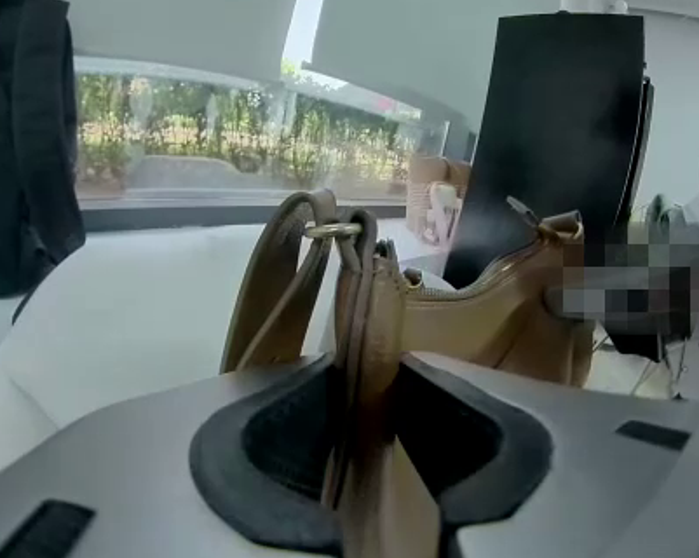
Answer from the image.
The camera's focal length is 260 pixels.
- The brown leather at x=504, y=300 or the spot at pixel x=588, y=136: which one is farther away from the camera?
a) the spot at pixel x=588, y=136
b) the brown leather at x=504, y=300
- a) the spot at pixel x=588, y=136
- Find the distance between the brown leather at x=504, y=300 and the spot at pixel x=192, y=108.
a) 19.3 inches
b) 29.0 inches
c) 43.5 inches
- b) 29.0 inches
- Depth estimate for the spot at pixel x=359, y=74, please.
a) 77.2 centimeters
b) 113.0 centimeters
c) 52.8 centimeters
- c) 52.8 centimeters
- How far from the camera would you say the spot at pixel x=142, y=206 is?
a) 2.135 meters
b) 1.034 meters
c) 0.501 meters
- c) 0.501 meters
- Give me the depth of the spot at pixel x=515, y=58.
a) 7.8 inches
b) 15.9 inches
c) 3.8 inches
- b) 15.9 inches
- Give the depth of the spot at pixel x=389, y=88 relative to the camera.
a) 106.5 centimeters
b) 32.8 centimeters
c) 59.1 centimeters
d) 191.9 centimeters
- c) 59.1 centimeters
